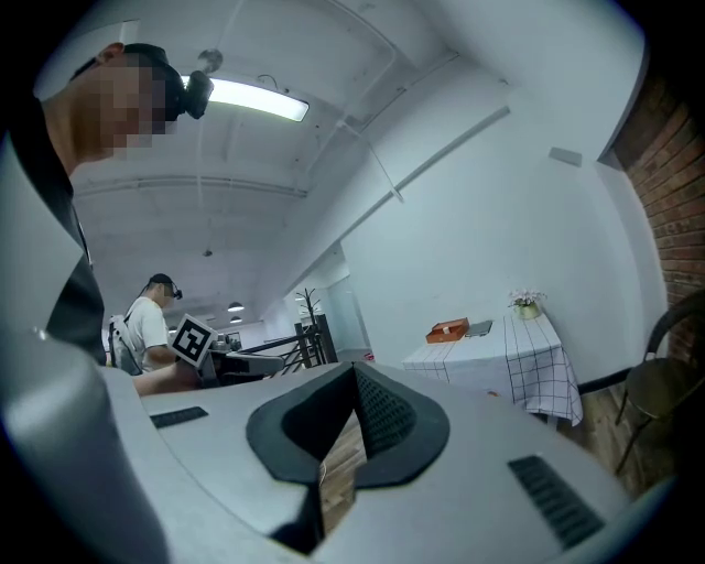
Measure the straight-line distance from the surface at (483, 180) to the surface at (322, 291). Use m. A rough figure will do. About 5.3 m, straight-line.
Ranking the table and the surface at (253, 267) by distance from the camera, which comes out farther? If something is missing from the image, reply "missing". The surface at (253, 267) is the farther one.
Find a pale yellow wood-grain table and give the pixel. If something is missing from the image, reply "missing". missing
